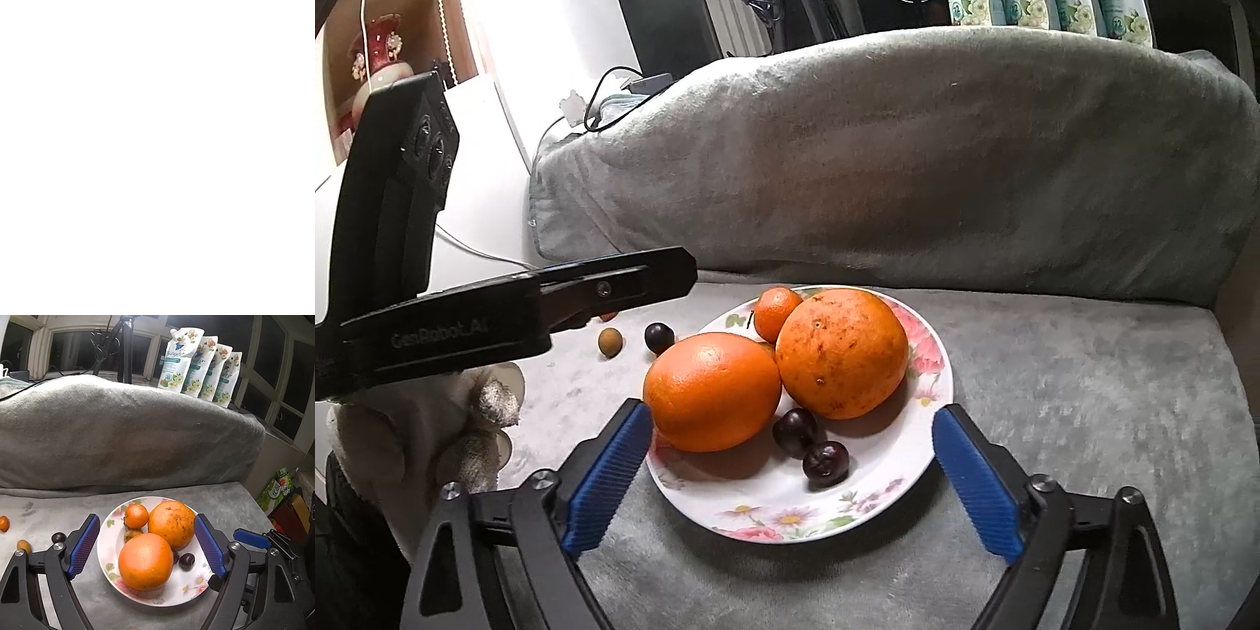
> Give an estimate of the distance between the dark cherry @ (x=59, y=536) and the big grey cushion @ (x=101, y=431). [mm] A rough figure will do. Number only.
162
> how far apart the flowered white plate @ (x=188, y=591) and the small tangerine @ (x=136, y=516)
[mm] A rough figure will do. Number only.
129
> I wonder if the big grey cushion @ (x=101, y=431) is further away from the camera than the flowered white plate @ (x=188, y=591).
Yes.
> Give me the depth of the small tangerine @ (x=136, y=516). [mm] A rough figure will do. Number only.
199
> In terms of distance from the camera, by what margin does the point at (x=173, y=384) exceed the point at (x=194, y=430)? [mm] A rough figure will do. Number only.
109
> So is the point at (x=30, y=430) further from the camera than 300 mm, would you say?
No.
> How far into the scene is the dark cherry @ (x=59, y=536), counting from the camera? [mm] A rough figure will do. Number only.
160
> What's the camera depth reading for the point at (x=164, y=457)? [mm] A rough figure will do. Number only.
270
